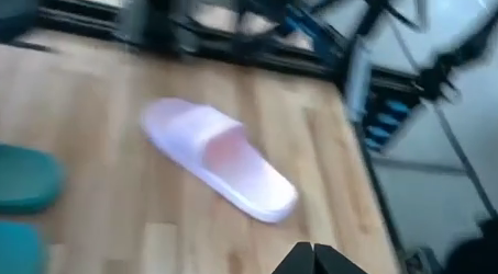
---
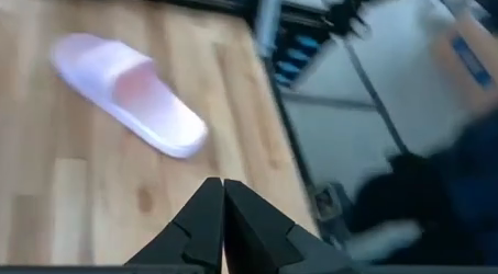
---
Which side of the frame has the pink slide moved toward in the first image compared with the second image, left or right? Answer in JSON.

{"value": "right"}

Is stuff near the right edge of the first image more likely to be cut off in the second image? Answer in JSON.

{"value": "no"}

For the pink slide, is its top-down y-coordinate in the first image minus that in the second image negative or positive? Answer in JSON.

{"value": "positive"}

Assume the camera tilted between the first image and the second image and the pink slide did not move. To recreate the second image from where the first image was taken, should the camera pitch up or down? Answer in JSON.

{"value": "down"}

